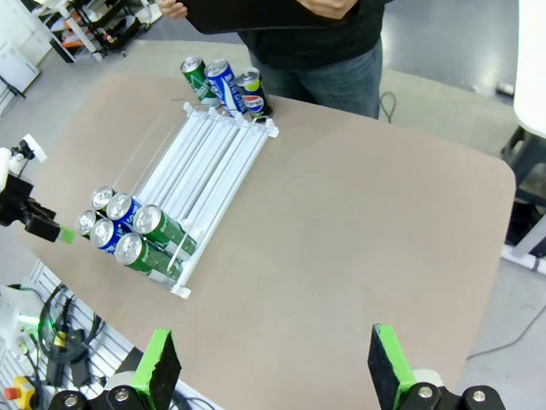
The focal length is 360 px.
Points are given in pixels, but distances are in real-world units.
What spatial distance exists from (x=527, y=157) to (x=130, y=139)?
1370 millimetres

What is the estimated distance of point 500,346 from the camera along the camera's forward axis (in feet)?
3.861

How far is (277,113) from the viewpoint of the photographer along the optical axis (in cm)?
74.0

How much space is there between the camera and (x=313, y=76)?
0.796 metres

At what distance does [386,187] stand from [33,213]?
23.45 inches

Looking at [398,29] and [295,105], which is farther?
[398,29]

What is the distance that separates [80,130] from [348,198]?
812 millimetres

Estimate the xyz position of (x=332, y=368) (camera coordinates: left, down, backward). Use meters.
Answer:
(-0.090, 0.247, -0.493)

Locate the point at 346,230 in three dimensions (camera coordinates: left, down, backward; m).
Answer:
(-0.123, 0.043, -0.587)

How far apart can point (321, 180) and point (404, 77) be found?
1531 millimetres

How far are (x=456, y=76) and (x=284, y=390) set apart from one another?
6.357ft

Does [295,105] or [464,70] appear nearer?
[295,105]

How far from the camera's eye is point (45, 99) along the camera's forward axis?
2783 millimetres

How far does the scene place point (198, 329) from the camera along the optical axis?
57.8 centimetres

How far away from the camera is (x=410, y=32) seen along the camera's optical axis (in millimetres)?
2006

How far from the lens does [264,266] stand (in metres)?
0.598

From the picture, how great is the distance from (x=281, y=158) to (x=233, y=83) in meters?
0.183

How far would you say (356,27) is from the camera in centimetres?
63.7

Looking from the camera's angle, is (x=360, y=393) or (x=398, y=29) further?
(x=398, y=29)

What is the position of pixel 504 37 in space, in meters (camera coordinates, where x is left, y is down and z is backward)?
(-1.517, -1.130, -1.810)

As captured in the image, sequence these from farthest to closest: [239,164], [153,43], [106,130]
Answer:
[153,43] → [106,130] → [239,164]

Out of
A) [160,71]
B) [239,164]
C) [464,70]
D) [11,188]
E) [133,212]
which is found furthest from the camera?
[160,71]

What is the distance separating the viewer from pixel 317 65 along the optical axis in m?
0.746
